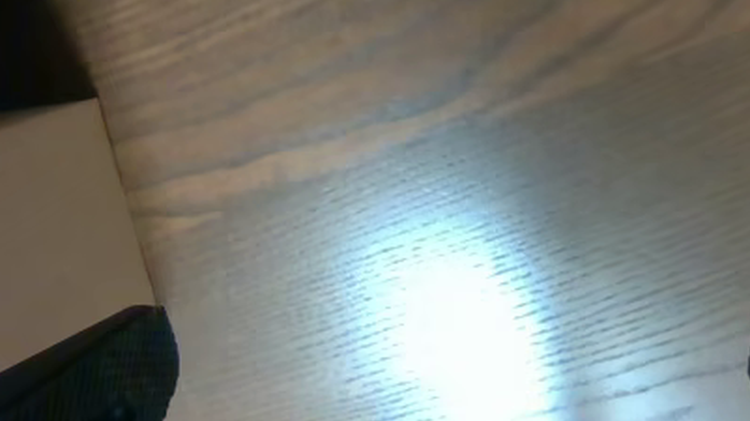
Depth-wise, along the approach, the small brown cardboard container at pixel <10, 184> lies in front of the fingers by 130 mm.
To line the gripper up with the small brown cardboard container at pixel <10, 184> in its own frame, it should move 175 mm left and 46 mm down.
